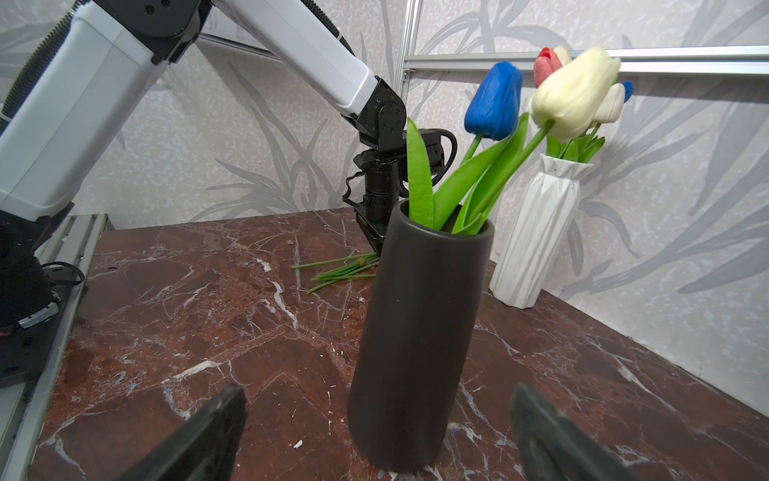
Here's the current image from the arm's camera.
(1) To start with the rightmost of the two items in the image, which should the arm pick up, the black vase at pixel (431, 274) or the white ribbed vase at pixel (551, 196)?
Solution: The white ribbed vase
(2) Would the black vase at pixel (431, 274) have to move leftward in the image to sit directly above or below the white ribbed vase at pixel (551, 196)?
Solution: No
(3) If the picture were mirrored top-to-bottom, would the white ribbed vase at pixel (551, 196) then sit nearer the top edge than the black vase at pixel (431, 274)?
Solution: No
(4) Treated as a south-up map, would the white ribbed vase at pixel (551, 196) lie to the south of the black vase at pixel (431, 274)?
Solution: Yes
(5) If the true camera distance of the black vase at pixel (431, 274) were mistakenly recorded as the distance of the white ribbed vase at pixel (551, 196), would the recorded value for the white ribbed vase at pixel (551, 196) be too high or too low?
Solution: Too low
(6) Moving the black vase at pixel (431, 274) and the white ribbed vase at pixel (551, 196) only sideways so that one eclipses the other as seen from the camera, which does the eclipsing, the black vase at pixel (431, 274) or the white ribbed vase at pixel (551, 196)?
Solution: The black vase
